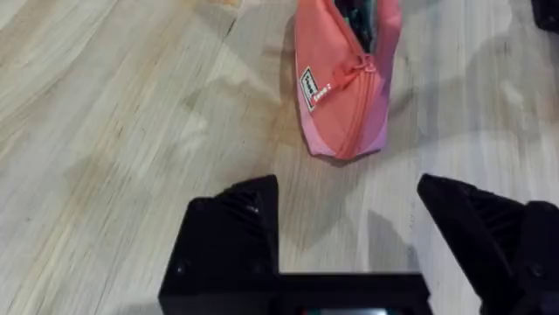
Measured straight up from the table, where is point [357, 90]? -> Its height is 0.074 m.
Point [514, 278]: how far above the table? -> Its height is 0.173 m.
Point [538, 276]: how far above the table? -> It's 0.178 m up.
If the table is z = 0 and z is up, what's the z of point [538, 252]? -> It's 0.176 m up.
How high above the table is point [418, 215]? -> It's 0.000 m up.
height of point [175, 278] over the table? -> It's 0.196 m up.
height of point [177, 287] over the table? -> It's 0.197 m up.
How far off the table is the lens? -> The camera is at 0.274 m.
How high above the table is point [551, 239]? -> Its height is 0.174 m.
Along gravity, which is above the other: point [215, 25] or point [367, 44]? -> It's point [367, 44].
